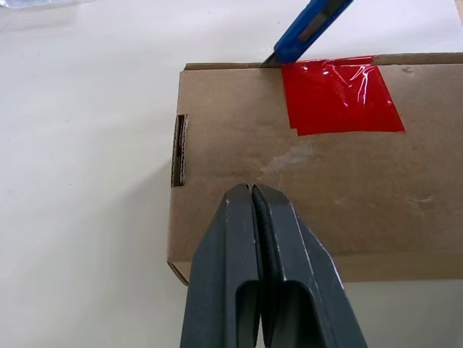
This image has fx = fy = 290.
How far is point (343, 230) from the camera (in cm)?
9.3
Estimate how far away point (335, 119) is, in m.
0.117
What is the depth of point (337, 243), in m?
0.092
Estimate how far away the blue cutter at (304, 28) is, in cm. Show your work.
Actual size ≈ 1.2 cm
Opposite edges: (295, 19), (316, 39)
Size in pixels = √((316 − 295)² + (39 − 19)²) = 29 px
Distance from the camera = focal length × actual size ÷ size in pixels = 290 × 1.2 ÷ 29 = 12.0 cm
